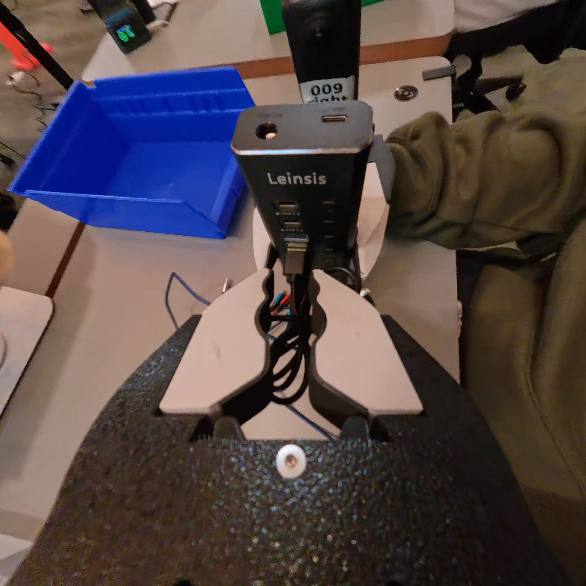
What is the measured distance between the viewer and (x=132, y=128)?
1.453ft

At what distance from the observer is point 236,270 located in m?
0.35

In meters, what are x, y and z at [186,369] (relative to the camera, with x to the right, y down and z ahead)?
(-0.031, 0.022, 0.072)

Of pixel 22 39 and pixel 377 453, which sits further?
pixel 22 39

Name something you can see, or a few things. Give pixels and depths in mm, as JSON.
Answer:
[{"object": "black USB plug", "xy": [295, 258], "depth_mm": 144}, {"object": "grey tabletop", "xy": [120, 285], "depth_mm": 377}, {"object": "tall black USB hub", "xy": [304, 177], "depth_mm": 97}]

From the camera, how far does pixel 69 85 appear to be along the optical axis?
5.685ft

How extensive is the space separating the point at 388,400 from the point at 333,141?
0.272 feet

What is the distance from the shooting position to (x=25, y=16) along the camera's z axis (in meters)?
2.58

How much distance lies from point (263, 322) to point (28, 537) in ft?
1.46

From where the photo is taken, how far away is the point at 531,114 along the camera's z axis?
0.23 metres

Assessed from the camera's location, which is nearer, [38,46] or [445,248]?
[445,248]

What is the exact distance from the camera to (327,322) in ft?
0.30

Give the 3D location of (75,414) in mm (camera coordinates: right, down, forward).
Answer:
(-287, 161, 324)

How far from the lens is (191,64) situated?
0.49 m

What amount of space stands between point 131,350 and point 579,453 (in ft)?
1.53

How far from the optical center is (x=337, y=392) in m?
0.07

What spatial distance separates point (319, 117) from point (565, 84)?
1.87 meters

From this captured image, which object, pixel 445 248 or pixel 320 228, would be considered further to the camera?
pixel 445 248
